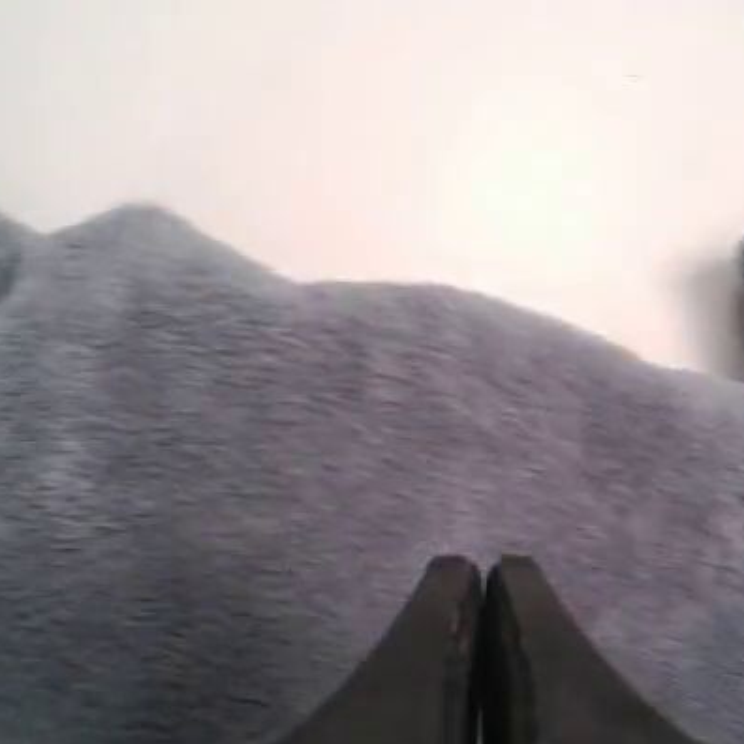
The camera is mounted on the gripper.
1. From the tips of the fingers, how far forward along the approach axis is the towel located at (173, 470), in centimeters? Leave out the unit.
6.6
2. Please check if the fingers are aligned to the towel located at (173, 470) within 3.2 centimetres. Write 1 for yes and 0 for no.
0
